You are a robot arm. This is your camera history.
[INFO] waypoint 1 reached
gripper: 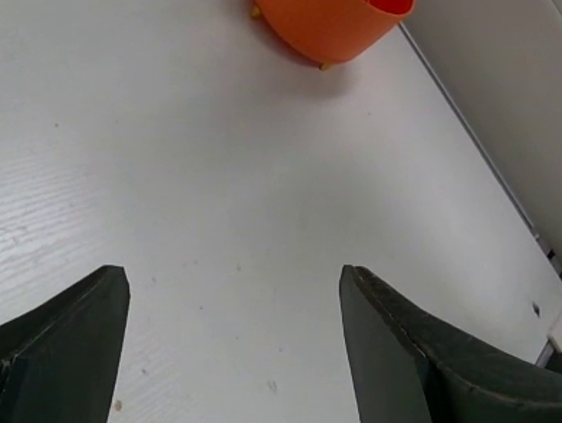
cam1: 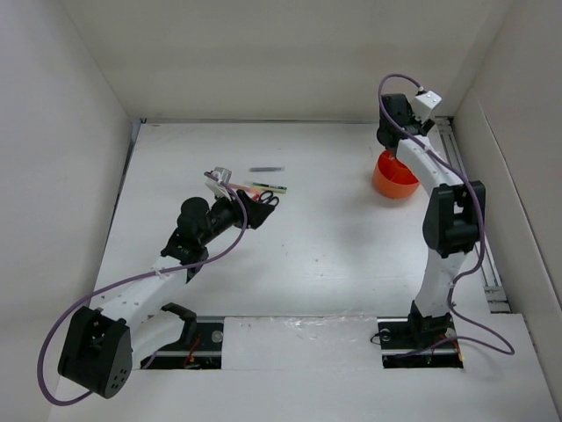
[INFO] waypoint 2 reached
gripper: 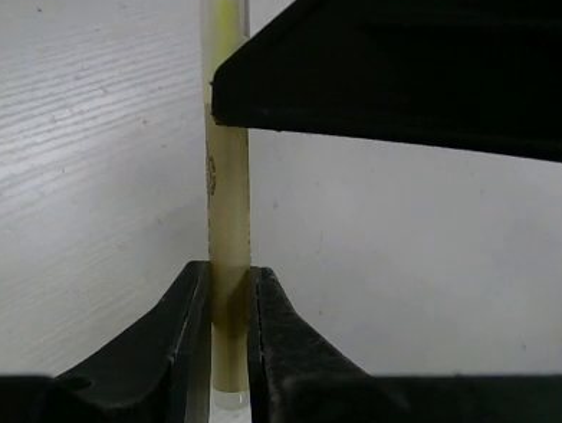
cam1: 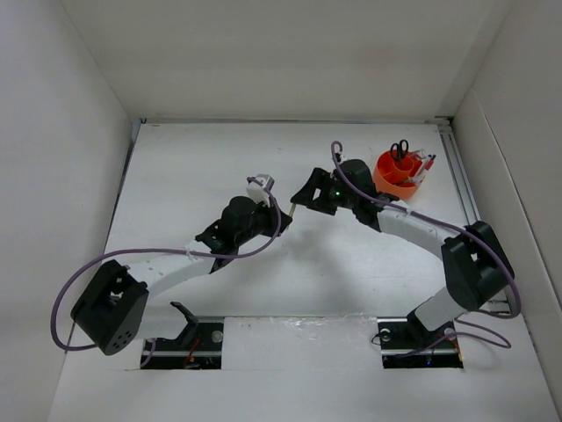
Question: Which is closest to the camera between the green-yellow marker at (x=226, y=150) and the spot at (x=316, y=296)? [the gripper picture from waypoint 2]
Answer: green-yellow marker at (x=226, y=150)

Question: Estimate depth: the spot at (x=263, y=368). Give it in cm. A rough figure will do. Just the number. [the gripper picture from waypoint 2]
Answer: 8

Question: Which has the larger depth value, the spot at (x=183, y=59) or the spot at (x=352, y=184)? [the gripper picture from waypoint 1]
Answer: spot at (x=352, y=184)

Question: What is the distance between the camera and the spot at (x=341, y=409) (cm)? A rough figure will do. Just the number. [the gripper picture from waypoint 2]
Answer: 3

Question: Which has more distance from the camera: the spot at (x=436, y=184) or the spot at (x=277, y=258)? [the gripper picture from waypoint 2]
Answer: spot at (x=436, y=184)

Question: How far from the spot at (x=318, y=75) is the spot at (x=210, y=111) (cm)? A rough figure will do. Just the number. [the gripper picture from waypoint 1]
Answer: 16

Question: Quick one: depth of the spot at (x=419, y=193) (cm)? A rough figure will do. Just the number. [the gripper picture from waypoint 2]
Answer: 37

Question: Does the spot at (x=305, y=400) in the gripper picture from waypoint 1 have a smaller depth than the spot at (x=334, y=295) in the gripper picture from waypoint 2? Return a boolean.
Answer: false

